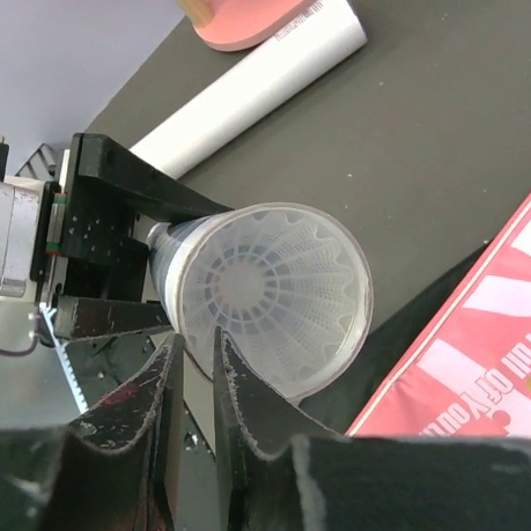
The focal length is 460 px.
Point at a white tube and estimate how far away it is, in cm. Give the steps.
Pixel: (324, 35)
Endpoints: (233, 67), (267, 113)
Apparent size = sqrt((267 - 233)**2 + (113 - 67)**2) = 57 px
Real size ~ 6.2 cm
Distance = focal length * real size / apparent size = 460 * 6.2 / 57 = 50.0 cm
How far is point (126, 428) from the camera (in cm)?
7.5
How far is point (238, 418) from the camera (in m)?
0.081
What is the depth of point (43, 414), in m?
0.587
